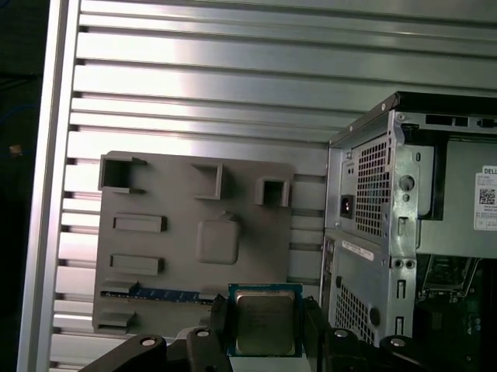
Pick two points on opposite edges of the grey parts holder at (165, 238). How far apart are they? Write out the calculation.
Physical span: about 21.8 cm
Edge pixels: (98, 241), (288, 253)
Apparent span = sqrt((288 - 98)^2 + (253 - 241)^2) = 190 px
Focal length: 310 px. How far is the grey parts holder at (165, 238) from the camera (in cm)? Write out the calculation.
Distance = focal length * physical span / apparent span = 310 * 21.8 / 190 = 35.6 cm
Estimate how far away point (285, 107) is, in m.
0.36
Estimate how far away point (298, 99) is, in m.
0.36
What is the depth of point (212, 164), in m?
0.32
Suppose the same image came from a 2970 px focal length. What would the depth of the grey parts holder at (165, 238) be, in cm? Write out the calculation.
Distance = focal length * physical span / apparent span = 2970 * 21.8 / 190 = 340.8 cm
